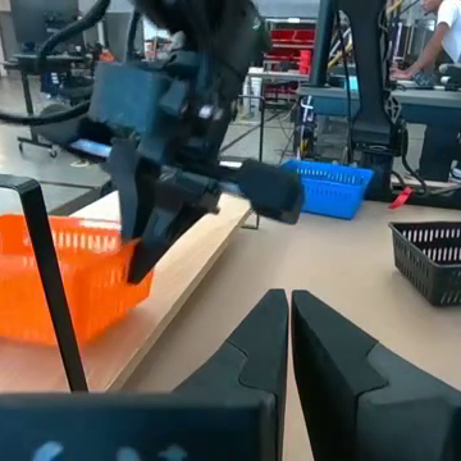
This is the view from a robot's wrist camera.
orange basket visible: True
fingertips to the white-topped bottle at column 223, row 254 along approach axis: Not visible
